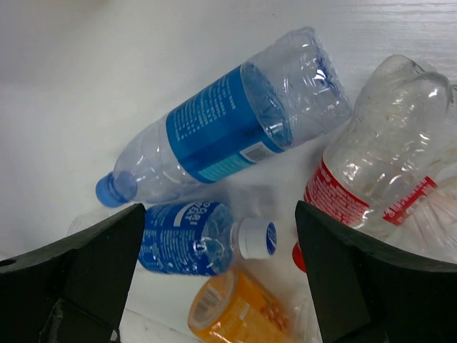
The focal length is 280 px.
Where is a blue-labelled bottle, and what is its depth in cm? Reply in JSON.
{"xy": [191, 239], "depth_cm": 21.5}
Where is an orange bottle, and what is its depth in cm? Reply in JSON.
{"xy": [233, 310], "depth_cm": 21.6}
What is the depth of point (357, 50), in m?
0.184
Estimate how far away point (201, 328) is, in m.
0.219
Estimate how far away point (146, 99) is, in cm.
26.0
